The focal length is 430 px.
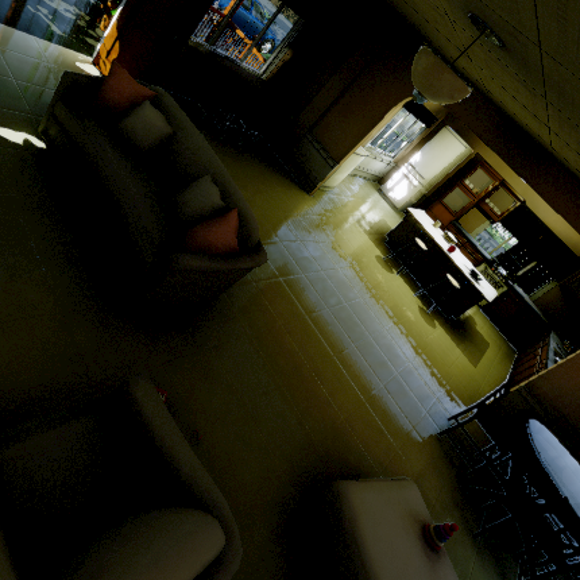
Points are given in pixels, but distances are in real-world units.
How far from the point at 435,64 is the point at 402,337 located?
4.01m

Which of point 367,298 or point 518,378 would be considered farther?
point 518,378

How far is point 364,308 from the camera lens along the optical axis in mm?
5780

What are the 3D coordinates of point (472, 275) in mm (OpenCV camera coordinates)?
(3133, -288, 7589)

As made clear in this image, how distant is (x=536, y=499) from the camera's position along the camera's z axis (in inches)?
206

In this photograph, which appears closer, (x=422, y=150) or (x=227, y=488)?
(x=227, y=488)

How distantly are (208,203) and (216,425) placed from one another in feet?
5.01

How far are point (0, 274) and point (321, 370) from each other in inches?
109

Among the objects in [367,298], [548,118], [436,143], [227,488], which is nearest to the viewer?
[227,488]

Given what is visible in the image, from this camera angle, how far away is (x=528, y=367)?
304 inches

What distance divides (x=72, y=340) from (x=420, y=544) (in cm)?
255

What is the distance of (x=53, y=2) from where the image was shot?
16.9 feet

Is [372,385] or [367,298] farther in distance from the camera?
[367,298]

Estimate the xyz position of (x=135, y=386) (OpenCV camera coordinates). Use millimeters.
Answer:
(-675, 408, 1919)

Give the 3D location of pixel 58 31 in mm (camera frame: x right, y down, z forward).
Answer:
(-2797, -3121, 4752)

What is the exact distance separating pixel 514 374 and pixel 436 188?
4.97 metres

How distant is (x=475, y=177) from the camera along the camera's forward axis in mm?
10199

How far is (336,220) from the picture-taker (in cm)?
726

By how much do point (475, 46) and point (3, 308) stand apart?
386 cm

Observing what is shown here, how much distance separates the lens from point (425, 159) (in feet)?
33.2

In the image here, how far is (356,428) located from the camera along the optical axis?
4.04 m

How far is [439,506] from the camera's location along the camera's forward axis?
13.7 ft

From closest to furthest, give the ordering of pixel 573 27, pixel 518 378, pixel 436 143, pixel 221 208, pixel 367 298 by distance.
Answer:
pixel 573 27 < pixel 221 208 < pixel 367 298 < pixel 518 378 < pixel 436 143
